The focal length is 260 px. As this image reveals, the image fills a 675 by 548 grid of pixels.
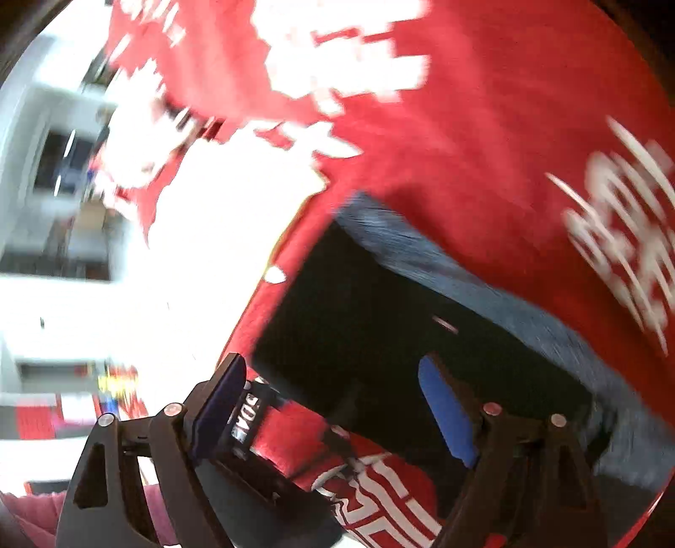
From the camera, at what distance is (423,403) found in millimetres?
217

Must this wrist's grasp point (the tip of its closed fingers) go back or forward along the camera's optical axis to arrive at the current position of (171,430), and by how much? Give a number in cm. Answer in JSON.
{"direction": "back", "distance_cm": 7.0}

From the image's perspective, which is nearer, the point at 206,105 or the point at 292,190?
the point at 292,190

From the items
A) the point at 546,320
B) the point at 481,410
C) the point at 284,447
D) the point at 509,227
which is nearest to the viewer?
the point at 481,410

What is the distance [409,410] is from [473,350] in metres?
0.08

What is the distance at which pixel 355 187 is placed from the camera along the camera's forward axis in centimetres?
29.5

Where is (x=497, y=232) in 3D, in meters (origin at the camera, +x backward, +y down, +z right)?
(-0.221, -0.054, 0.166)

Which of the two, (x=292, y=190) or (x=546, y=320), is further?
(x=292, y=190)

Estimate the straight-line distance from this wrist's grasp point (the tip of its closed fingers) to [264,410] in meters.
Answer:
0.08

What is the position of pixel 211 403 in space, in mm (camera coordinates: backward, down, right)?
(-76, 40, -42)

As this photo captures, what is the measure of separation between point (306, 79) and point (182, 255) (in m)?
0.39

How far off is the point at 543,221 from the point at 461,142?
0.318 ft

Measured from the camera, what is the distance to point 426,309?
8.88 inches

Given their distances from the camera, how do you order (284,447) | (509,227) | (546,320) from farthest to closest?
(284,447) > (509,227) > (546,320)

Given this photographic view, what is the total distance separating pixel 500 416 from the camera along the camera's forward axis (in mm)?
65

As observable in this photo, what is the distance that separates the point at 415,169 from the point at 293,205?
6.05 inches

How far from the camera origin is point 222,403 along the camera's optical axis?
84mm

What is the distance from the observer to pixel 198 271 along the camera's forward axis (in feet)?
1.33

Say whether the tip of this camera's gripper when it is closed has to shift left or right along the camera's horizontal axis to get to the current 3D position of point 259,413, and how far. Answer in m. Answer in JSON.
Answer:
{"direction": "left", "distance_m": 0.054}

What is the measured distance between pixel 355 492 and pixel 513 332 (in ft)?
0.88

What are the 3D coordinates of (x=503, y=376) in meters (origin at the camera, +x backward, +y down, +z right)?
(-0.189, 0.081, 0.154)

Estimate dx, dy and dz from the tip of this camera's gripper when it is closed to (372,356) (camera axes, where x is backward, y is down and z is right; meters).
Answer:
(-0.105, 0.028, 0.036)

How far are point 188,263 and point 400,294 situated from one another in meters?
0.38

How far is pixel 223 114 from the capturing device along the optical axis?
41.0 centimetres

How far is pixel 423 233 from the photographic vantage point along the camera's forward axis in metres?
0.26

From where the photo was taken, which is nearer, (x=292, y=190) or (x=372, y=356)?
(x=372, y=356)

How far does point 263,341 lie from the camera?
0.745 ft
